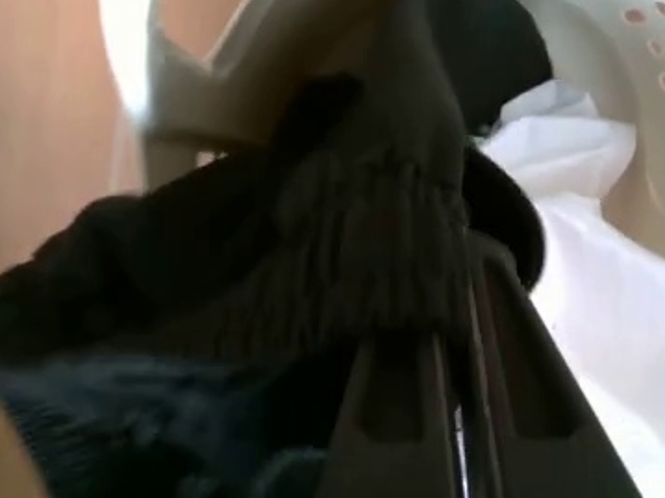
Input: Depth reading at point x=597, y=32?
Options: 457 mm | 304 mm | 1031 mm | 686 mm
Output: 457 mm
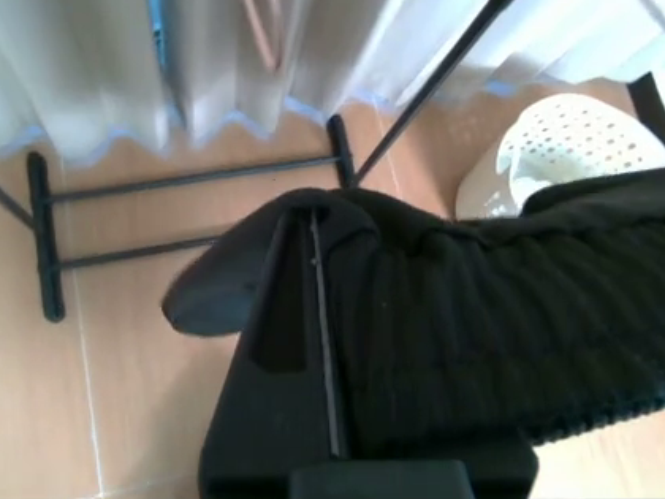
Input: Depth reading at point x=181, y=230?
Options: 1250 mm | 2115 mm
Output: 1250 mm
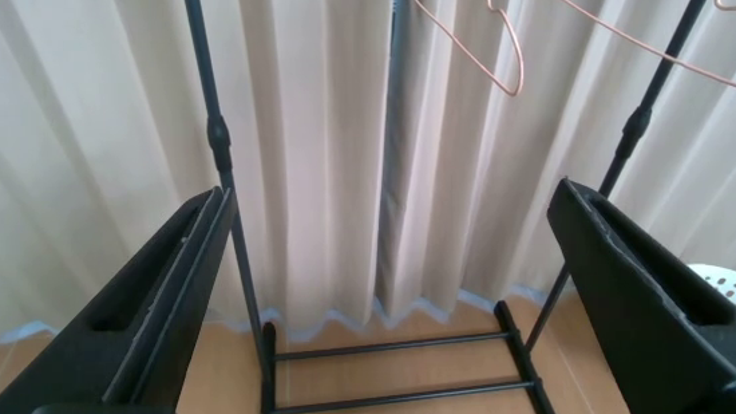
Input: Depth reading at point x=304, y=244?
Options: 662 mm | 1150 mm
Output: 1150 mm
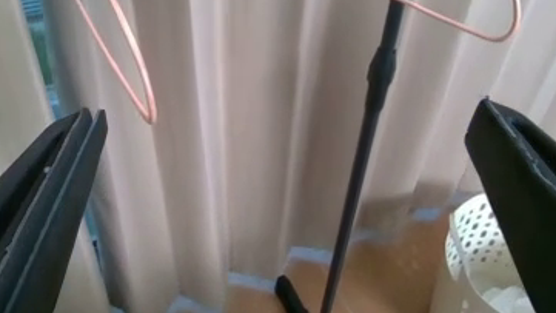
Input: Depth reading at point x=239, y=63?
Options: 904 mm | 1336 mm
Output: 904 mm
